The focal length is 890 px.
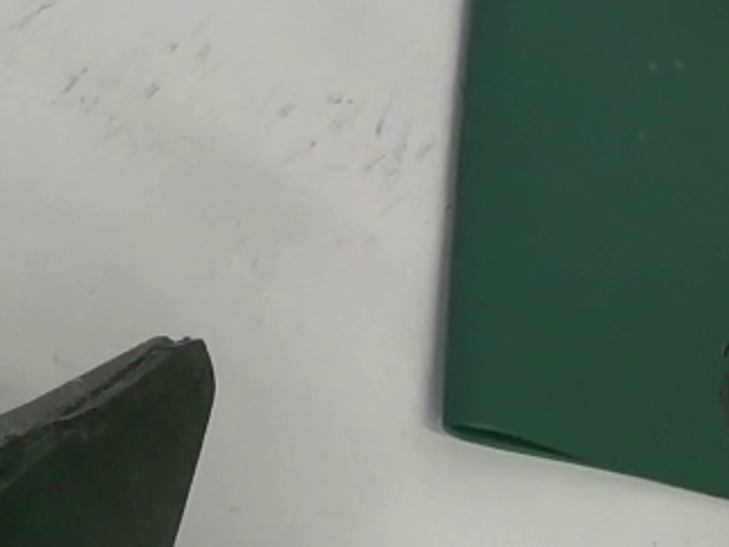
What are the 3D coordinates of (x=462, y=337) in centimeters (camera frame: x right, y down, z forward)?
(3.5, 2.3, 31.8)

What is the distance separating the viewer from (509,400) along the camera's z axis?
1.036 feet

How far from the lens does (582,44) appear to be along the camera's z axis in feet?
1.322

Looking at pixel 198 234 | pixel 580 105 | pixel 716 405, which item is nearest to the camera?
pixel 198 234

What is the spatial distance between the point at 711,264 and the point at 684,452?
91 mm

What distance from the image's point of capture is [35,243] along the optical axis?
285 mm

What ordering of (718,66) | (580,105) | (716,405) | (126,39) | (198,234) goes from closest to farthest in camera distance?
(198,234), (126,39), (716,405), (580,105), (718,66)

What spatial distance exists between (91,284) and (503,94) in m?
0.184

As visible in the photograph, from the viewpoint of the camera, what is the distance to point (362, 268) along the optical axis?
0.323m

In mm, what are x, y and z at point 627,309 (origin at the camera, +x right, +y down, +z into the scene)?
(107, 15, 353)

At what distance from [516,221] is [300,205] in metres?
0.086

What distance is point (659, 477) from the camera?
33.0 centimetres

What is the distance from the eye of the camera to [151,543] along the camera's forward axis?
130mm

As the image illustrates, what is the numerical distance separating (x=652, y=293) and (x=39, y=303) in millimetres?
232

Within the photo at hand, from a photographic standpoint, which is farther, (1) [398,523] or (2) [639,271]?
(2) [639,271]

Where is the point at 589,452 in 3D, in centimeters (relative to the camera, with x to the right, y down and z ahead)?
(8.3, 6.6, 32.1)

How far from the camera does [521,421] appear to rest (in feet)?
1.033

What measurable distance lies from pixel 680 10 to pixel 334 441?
0.974ft

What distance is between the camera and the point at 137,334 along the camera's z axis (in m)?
0.285

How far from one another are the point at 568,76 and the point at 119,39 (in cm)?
19.0

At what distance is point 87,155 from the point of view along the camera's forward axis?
0.303m

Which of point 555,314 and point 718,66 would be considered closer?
point 555,314

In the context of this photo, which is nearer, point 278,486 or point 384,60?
point 278,486
